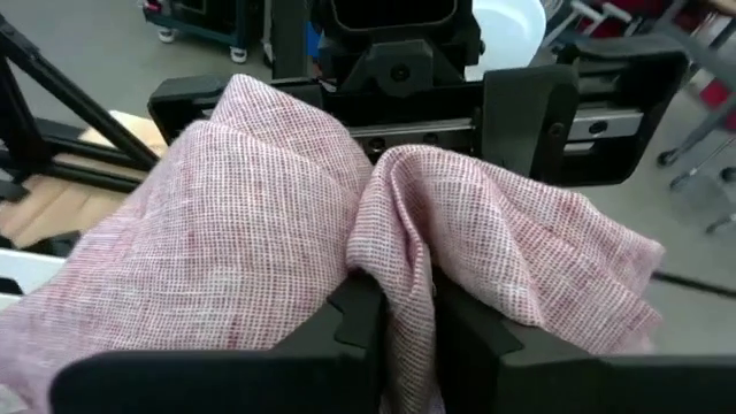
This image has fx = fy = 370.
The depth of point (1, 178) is 21.1 inches.
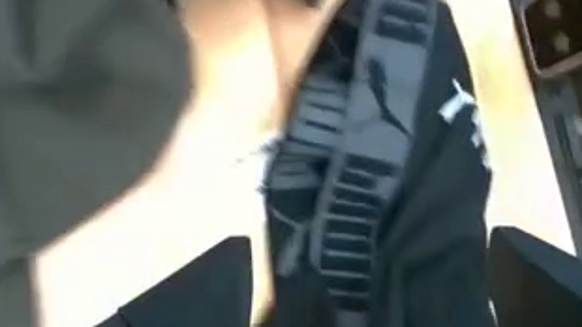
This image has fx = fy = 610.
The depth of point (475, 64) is 12.9 inches.
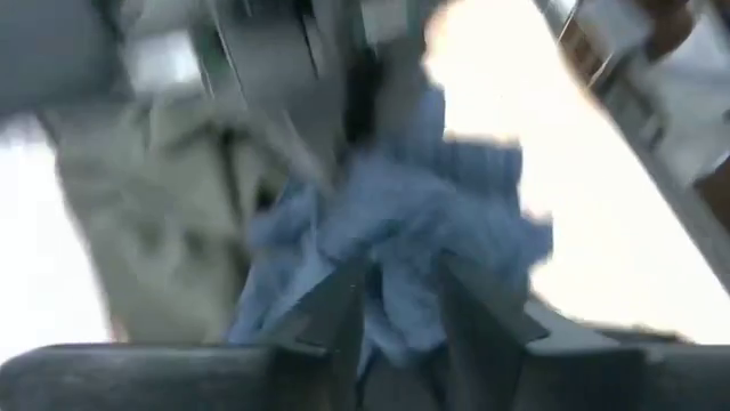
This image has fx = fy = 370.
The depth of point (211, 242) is 11.8 inches.
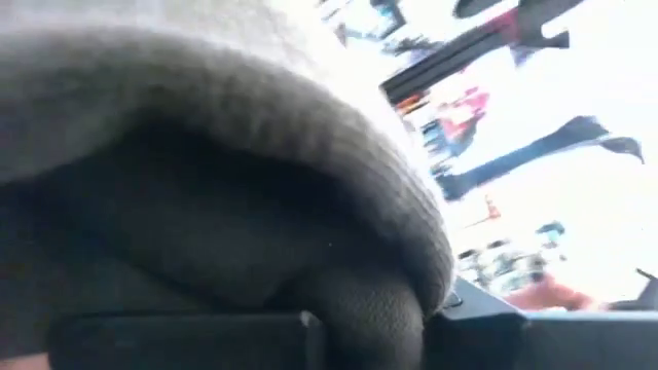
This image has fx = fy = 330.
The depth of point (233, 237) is 2.5 inches.
